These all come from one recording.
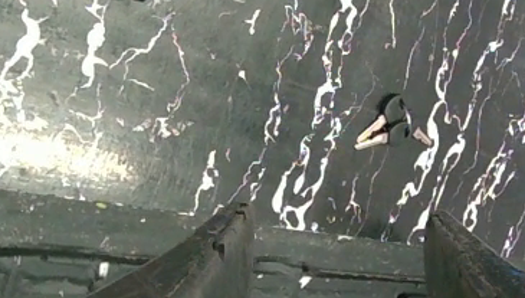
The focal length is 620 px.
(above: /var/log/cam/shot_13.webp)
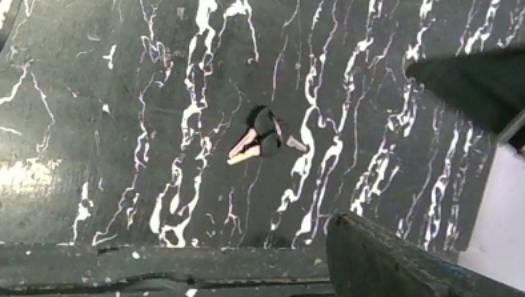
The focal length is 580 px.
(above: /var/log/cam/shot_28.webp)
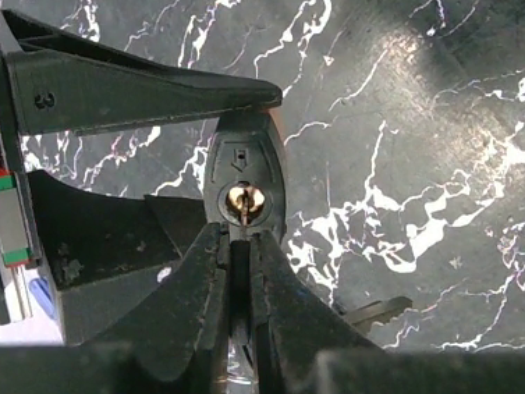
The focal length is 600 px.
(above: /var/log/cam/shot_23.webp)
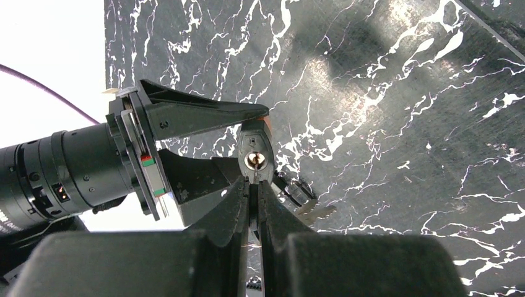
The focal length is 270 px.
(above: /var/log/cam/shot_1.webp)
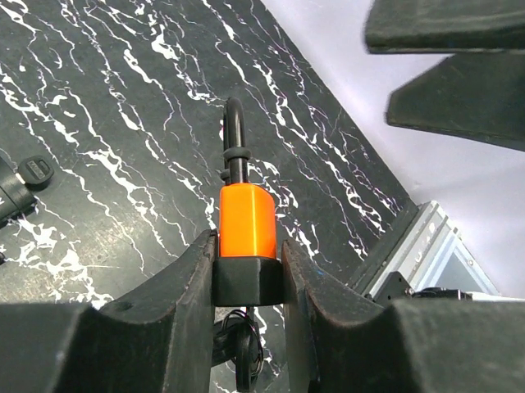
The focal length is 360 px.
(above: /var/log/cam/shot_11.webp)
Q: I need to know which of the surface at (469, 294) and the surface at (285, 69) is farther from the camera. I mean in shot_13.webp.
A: surface at (285, 69)
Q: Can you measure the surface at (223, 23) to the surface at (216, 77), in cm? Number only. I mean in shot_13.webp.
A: 3.3
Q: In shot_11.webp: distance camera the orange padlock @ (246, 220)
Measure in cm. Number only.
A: 11.9
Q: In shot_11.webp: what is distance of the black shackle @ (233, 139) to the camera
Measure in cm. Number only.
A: 13.3
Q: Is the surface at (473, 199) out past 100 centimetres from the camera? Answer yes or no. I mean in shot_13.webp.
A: No.
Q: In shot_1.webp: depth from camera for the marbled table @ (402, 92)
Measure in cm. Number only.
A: 26.4
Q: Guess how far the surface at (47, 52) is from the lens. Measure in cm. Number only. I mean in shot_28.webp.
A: 34.0
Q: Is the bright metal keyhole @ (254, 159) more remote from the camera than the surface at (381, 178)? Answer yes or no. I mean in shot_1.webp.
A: No.
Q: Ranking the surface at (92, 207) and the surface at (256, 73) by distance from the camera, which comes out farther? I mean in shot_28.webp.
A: surface at (256, 73)
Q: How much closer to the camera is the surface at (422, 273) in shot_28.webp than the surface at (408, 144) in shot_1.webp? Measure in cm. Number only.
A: 18.0
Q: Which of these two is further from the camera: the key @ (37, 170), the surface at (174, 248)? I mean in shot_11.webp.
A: surface at (174, 248)
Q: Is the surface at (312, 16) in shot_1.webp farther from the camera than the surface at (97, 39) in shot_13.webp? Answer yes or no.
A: No.
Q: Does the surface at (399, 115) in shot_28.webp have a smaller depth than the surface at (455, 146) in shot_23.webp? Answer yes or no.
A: No.
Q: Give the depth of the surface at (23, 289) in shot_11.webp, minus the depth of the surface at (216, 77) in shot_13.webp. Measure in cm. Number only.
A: -8.6
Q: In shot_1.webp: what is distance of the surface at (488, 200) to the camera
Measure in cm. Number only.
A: 25.8
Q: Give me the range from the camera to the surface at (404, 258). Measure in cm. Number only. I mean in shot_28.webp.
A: 11.1
